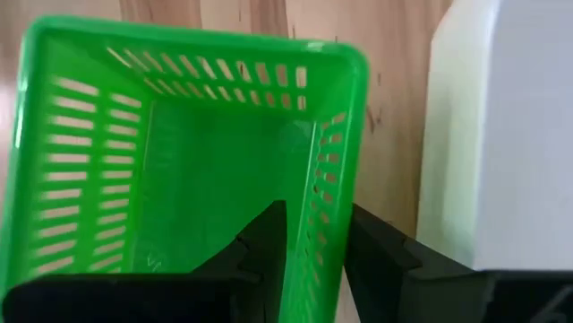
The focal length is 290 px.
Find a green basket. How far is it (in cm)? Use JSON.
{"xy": [179, 143], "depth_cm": 15.3}
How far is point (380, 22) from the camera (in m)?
0.146
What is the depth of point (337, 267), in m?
0.087
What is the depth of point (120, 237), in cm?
14.9
